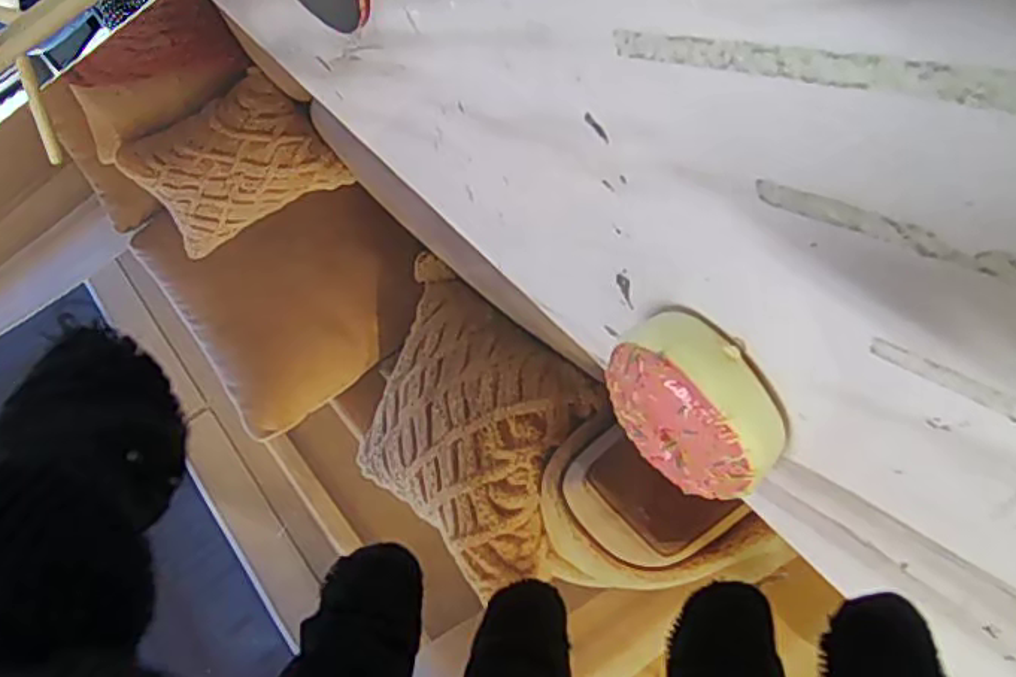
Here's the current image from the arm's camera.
Grasp planning: width of the donut?
0.07 metres
What's the camera's distance to the donut?
0.31 metres
